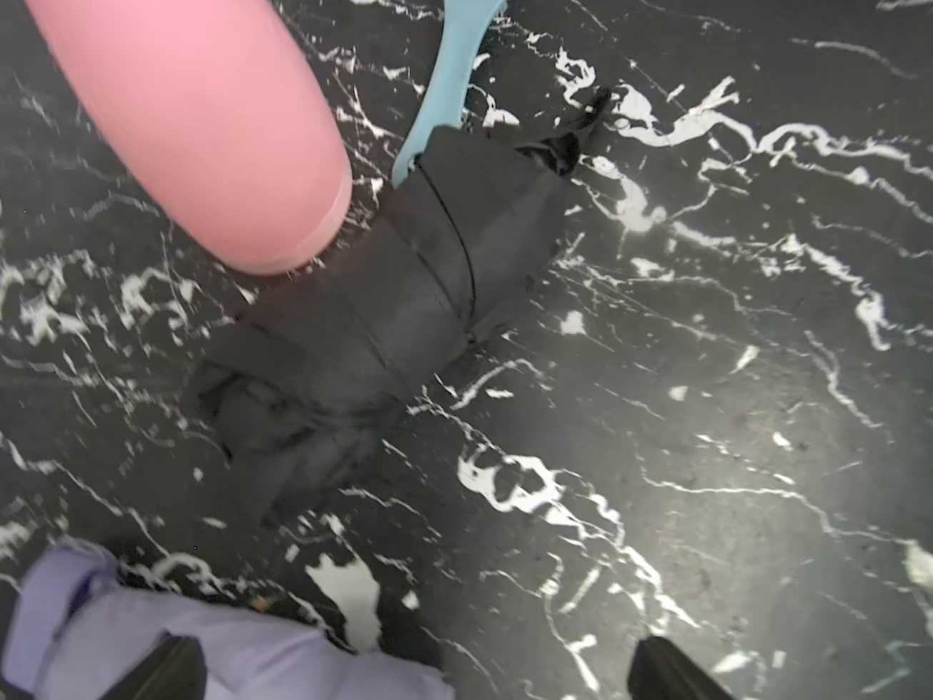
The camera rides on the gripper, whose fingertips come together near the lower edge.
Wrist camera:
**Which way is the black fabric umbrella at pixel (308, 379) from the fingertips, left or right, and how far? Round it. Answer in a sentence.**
The left/right gap between the gripper fingers and the black fabric umbrella at pixel (308, 379) measures 0.04 meters to the left.

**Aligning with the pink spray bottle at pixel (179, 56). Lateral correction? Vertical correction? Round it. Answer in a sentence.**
Depth aside, aligning with the pink spray bottle needs a move of 0.07 meters to the left and 0.11 meters up.

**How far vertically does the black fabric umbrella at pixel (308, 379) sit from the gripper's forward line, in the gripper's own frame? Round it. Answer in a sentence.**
In the wrist camera image, the vertical offset of the black fabric umbrella at pixel (308, 379) from the gripper's pointing line is 0.02 meters up.

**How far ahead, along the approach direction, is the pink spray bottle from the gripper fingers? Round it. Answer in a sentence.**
In the pointing direction, the distance still to close between the jaws and the pink spray bottle is 0.10 meters.

